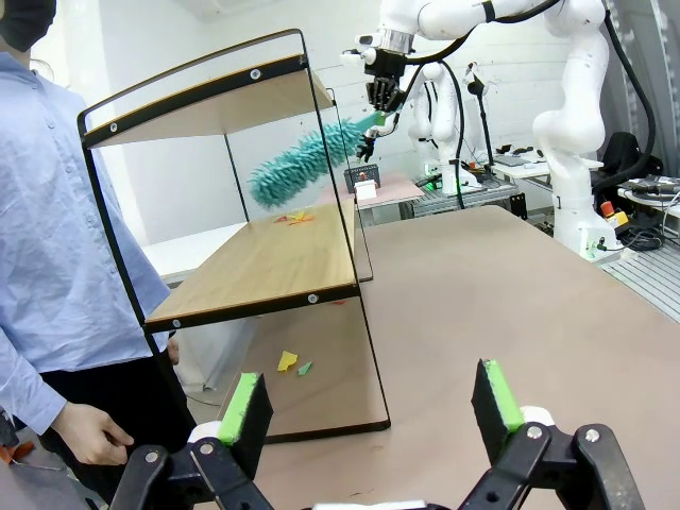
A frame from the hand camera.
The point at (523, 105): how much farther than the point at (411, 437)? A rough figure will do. Around 2.9 m.
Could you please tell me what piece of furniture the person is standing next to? A shelf unit
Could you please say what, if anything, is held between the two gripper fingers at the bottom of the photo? Nothing
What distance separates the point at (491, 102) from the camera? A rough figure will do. Around 3.2 m.
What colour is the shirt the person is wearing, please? Light blue
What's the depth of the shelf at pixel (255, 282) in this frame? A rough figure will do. Around 0.4 m.
